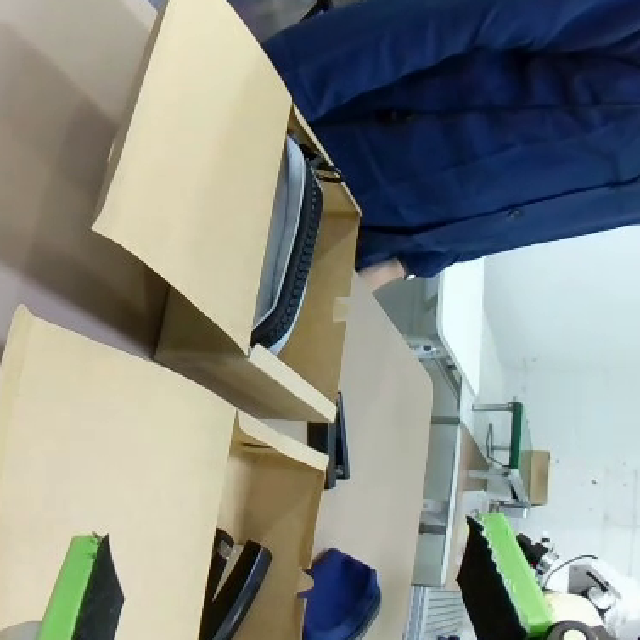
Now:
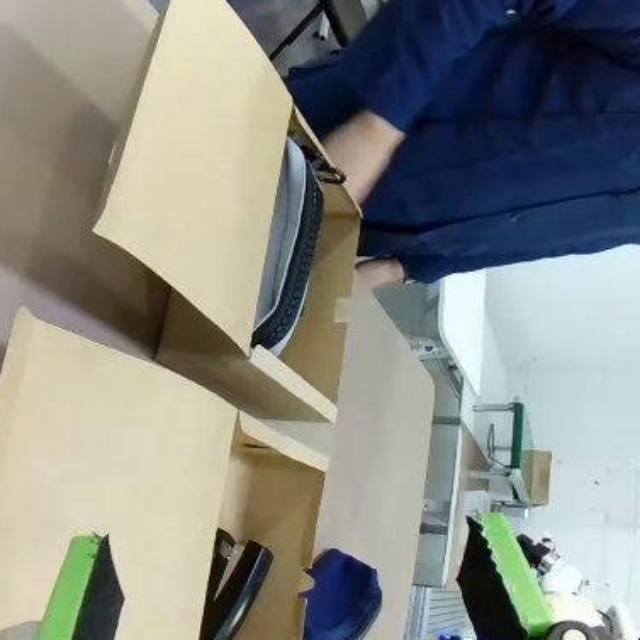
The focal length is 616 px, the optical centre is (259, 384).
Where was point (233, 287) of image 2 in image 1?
[232, 286]
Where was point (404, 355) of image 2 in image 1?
[403, 355]
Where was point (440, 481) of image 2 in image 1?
[439, 480]
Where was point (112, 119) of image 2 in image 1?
[111, 117]
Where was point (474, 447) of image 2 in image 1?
[473, 446]
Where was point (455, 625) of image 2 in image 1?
[454, 625]
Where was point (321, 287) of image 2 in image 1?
[320, 286]
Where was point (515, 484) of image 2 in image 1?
[513, 484]
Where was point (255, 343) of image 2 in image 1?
[254, 342]
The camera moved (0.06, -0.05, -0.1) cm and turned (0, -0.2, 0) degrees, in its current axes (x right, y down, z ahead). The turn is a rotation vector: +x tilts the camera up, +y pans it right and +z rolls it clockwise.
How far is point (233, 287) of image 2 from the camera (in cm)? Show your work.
In image 1: (232, 286)
Lens distortion: small
Corrected for the turn = (232, 286) rotated by (0, 0.2, 0) degrees = (234, 286)
Parallax in x = 234 - 233 = 1 px, too small to triangulate
Estimated depth ≈ 41.5 cm
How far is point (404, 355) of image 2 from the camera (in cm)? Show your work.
In image 1: (403, 355)
Lens distortion: small
Corrected for the turn = (403, 355) rotated by (0, 0.2, 0) degrees = (405, 355)
Parallax in x = 405 - 404 = 1 px, too small to triangulate
Estimated depth ≈ 107.8 cm
